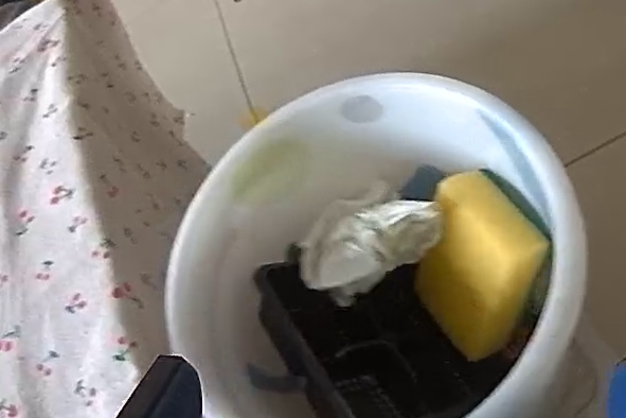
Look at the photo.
**Question:** The sponge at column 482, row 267 lands on which side, left or right, if the image is flipped side-to-side?
A) left B) right
**Answer:** A)

**Question:** To slide the sponge to the horizontal centre of the photo, which way should it move, right or left?
A) right B) left
**Answer:** B)

